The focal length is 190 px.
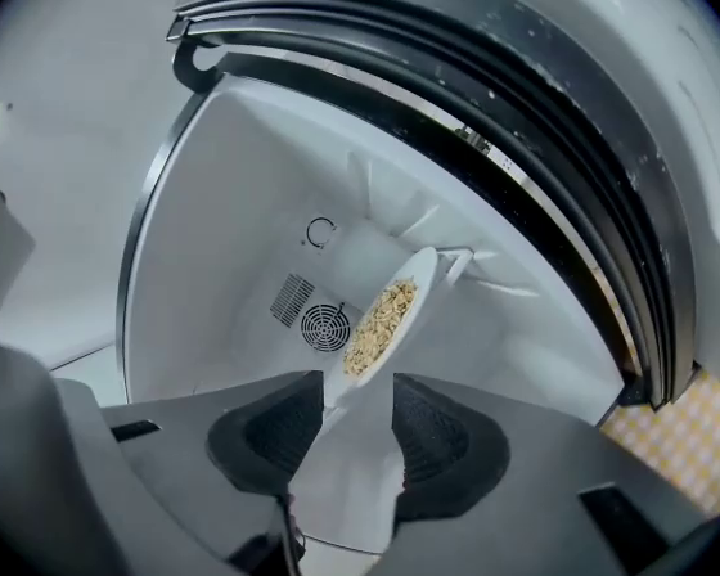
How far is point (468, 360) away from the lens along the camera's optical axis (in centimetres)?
29.2

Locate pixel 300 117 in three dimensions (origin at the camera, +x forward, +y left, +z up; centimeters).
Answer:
(8.1, 3.2, 9.2)

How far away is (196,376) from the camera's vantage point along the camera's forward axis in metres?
0.240

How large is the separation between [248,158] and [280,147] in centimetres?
3.0

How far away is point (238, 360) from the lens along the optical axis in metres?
0.308

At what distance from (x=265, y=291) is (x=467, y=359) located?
0.351m

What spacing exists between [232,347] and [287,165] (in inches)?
12.43

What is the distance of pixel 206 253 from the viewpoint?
165 millimetres

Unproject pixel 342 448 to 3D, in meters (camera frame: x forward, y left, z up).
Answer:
(0.304, 0.030, -0.298)

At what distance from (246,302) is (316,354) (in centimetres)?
14.6

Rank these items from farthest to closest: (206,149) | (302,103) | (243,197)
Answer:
(243,197) → (206,149) → (302,103)

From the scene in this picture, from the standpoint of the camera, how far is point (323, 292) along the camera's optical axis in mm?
289

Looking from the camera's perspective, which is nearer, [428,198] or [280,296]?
[428,198]

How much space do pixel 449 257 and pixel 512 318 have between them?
0.467 ft

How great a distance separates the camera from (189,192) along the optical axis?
0.354ft

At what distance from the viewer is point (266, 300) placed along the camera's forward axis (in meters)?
0.297

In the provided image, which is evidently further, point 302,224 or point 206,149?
point 302,224

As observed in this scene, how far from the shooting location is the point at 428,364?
11.74 inches

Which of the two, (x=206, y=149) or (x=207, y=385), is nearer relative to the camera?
(x=206, y=149)

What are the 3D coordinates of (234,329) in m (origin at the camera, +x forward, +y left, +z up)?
(0.303, 0.220, -0.075)

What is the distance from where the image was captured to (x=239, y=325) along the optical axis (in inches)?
11.91

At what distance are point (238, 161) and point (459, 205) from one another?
167 millimetres

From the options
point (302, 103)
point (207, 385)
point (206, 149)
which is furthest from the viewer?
point (207, 385)
